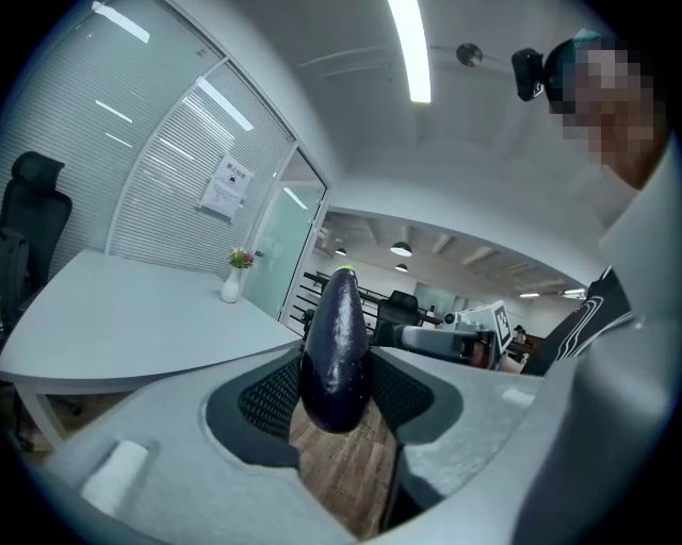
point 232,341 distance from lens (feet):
1.6
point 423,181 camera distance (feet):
6.9
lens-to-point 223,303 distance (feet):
2.4
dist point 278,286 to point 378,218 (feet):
6.0
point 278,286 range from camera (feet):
7.4
